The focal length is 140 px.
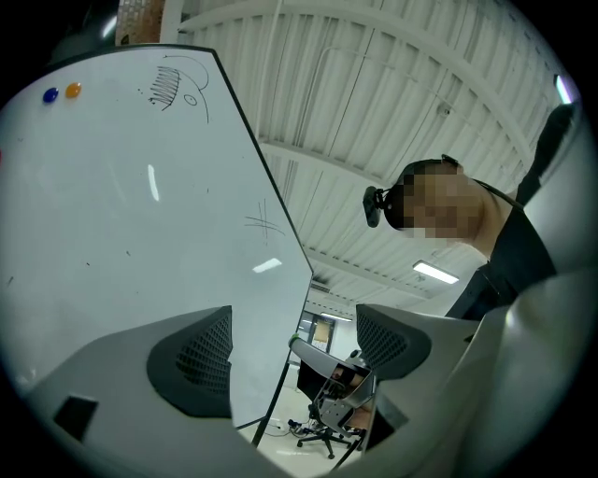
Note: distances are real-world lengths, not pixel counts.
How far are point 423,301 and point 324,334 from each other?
359.5 centimetres

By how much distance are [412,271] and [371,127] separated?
2684 millimetres

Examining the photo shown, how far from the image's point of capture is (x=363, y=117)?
1.01 m

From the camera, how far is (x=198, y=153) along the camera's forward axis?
0.25 metres

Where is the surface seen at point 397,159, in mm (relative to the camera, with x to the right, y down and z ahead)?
(1033, -831, 1178)

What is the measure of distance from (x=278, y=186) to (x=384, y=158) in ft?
4.38

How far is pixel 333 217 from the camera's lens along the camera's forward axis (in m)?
2.02

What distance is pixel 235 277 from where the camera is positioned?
36.1cm

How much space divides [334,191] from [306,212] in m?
0.55

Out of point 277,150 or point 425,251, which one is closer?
point 277,150

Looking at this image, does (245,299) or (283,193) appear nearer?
(245,299)

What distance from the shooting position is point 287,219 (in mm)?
625

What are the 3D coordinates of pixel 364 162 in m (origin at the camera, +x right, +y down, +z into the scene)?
(0.717, -0.819, 1.333)

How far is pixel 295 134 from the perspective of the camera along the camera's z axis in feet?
4.28

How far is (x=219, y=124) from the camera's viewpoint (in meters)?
0.28

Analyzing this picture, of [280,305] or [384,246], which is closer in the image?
[280,305]

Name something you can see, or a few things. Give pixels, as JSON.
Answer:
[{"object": "whiteboard", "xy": [112, 215]}]

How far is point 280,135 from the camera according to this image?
4.398 feet
